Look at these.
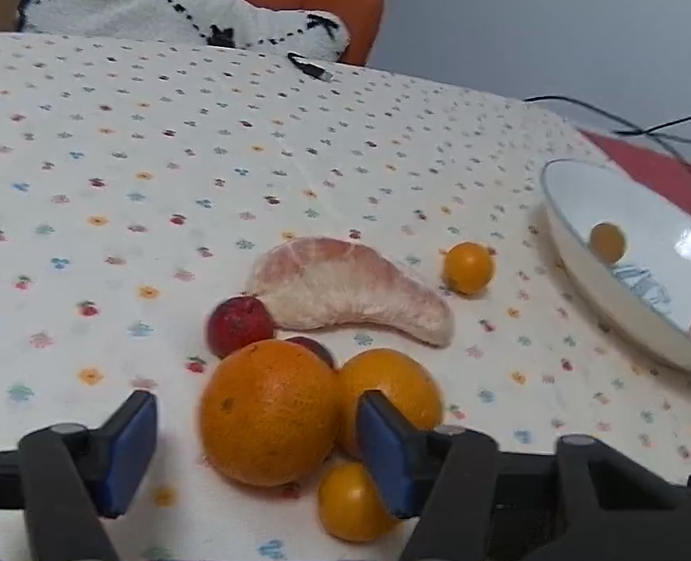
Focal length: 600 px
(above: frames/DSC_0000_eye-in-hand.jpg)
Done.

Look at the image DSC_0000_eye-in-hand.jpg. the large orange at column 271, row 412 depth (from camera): 6.1 in.
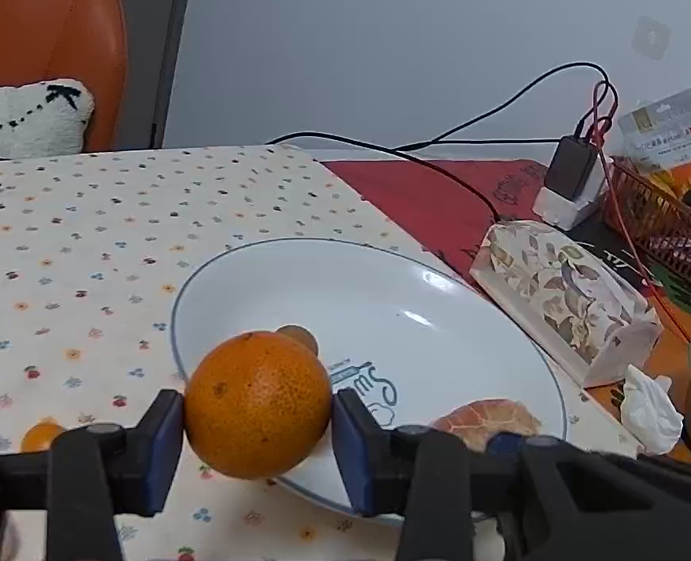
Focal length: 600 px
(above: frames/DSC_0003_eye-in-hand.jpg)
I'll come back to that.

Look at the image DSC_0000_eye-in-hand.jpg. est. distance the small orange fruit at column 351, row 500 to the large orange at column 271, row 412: 1.4 in.
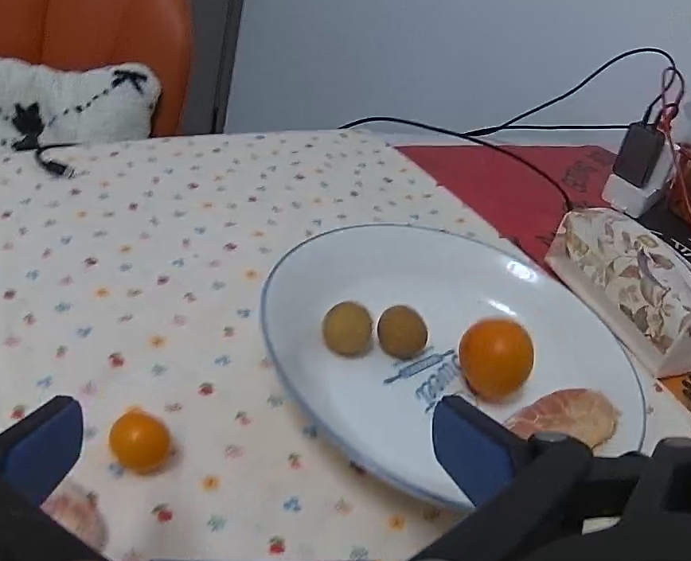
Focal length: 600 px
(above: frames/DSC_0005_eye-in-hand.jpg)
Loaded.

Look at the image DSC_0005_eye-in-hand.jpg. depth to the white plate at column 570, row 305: 13.8 in.
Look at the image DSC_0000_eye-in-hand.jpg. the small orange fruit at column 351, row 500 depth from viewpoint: 6.4 in.
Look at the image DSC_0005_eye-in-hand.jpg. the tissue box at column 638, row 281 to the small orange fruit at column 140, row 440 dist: 13.3 in.
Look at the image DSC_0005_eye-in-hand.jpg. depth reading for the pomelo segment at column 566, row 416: 10.9 in.
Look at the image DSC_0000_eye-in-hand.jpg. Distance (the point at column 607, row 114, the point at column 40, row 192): 45.1 in.
